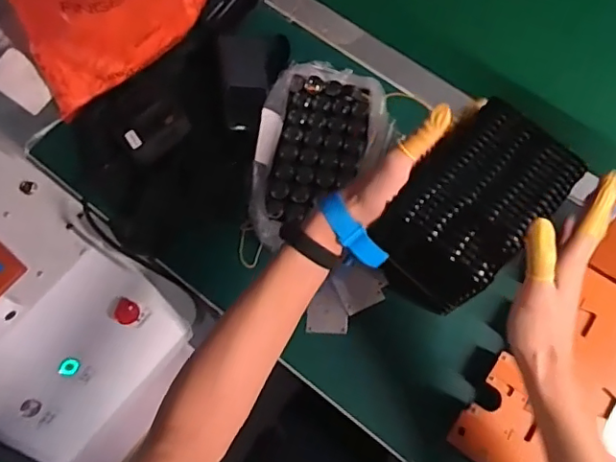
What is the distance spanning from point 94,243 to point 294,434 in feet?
1.163

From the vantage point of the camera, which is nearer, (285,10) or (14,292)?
(14,292)

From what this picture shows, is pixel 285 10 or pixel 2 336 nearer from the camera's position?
pixel 2 336

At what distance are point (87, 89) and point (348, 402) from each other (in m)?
0.492

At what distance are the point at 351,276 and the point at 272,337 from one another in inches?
5.87

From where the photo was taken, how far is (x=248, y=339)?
462 millimetres

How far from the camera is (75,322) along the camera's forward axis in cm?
66.8

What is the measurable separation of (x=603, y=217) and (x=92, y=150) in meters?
0.542

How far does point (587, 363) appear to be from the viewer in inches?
21.45

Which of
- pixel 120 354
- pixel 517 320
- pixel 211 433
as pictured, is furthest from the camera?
pixel 120 354

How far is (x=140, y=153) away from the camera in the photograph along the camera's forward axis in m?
0.625

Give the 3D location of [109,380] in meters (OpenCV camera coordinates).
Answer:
(-0.241, 0.181, 0.703)

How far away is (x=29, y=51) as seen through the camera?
0.647 meters

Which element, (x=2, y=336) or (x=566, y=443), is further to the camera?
(x=2, y=336)

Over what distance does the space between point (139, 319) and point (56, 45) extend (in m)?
0.341

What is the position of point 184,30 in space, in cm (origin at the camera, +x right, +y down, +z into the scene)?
(-15.1, -25.0, 67.6)

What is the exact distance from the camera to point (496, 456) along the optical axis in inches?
20.79

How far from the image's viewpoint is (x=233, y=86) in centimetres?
61.6

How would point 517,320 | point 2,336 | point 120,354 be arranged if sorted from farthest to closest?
point 120,354, point 2,336, point 517,320

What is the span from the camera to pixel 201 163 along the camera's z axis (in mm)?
634

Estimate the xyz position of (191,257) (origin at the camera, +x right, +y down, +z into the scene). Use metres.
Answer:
(-0.130, 0.028, 0.634)

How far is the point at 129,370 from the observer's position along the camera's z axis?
2.332 feet

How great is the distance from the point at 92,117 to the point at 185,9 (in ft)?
0.564
